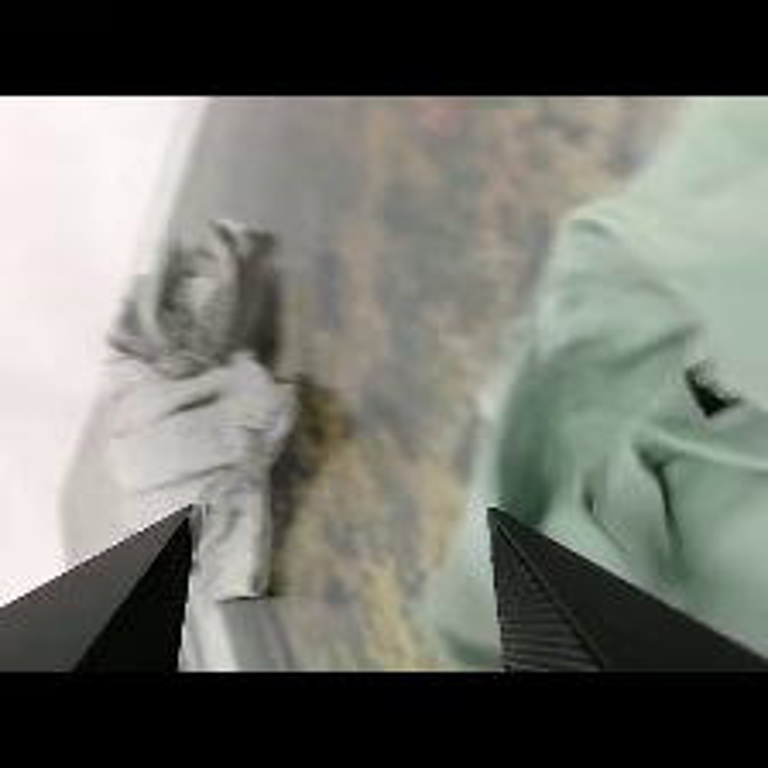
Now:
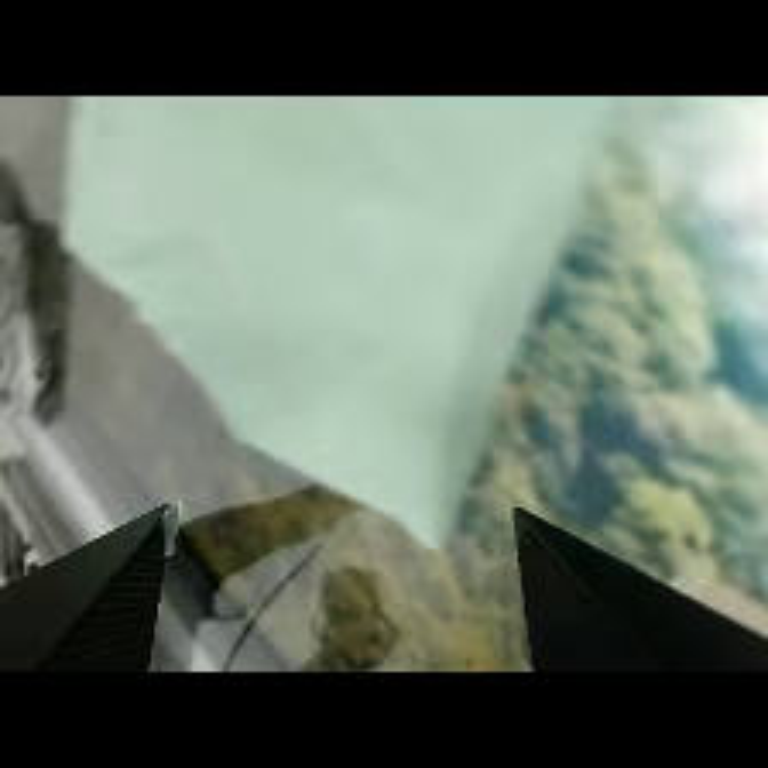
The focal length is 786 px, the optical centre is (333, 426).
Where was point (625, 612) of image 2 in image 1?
on the gripper
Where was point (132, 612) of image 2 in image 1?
on the gripper
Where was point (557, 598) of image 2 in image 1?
on the gripper
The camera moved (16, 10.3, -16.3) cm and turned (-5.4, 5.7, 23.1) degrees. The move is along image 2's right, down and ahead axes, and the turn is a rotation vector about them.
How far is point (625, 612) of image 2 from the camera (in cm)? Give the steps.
In image 1: it moves with the camera, so can't triangulate
Depth by eye ≈ 14.1 cm
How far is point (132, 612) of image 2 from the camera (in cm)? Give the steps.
In image 1: it moves with the camera, so can't triangulate
Depth by eye ≈ 16.6 cm
